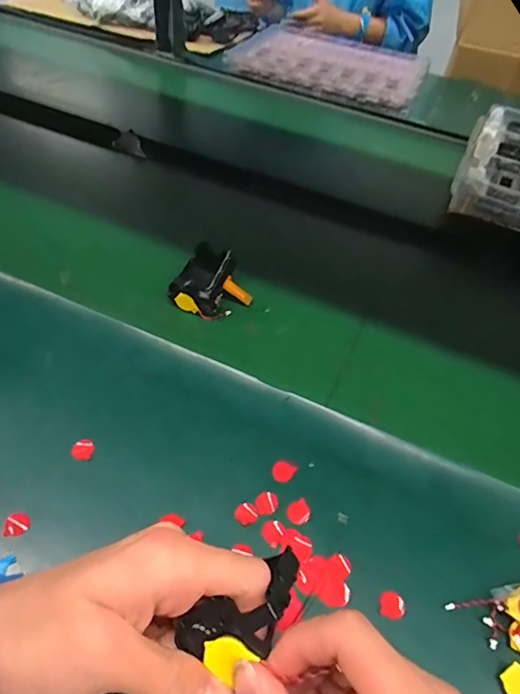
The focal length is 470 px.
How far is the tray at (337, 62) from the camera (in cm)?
99.3
